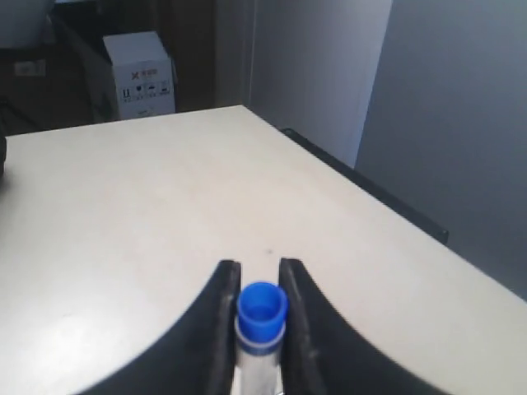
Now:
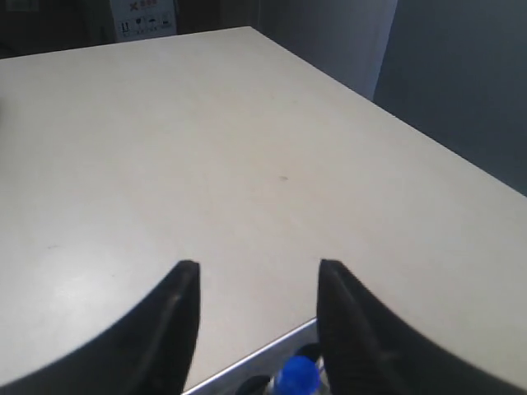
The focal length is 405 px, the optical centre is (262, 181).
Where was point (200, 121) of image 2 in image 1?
[196, 196]
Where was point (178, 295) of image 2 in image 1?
on the gripper
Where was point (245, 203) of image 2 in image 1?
hidden
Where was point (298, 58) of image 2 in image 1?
[284, 137]
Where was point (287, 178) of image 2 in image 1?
[272, 252]
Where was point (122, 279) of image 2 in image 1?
[126, 345]
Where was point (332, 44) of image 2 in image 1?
[316, 117]
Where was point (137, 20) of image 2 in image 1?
[138, 88]
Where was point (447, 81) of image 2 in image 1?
[418, 156]
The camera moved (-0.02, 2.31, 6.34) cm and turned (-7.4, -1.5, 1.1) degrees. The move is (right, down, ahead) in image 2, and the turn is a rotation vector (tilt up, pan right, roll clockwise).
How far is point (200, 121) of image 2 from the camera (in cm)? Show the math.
Match in image 1: (196, 196)
Lens distortion: small
Without the rotation = (196, 196) rotated by (7.4, 1.5, -1.1) degrees = (206, 145)
Shift in y = 145 − 121 = 24 px
Pixels from centre = 145 − 181 = -36 px
Depth = (focal length × move down − pixels from centre × move ahead) / shift = (405 × 2.31 − (-36) × 6.34) / 24 = (935.55 − (-228.24)) / 24 = 1163.79 / 24 = 48.5 cm
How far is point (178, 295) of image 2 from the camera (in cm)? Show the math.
Match in image 1: it moves with the camera, so can't triangulate
Depth by eye ≈ 9.3 cm
